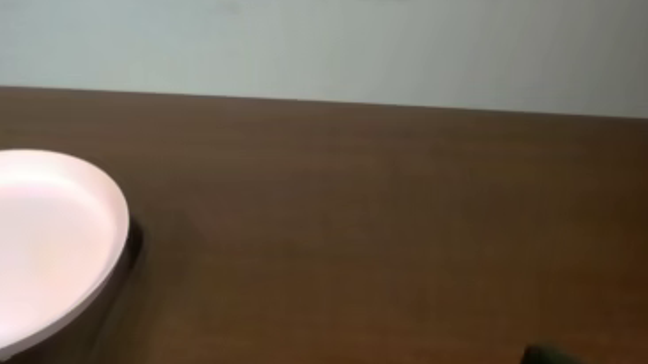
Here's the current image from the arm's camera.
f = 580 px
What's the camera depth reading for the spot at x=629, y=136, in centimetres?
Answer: around 60.5 cm
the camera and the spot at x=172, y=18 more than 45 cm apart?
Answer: yes
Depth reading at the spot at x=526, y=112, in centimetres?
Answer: around 64.0 cm
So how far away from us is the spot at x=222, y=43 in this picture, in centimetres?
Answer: around 59.1 cm
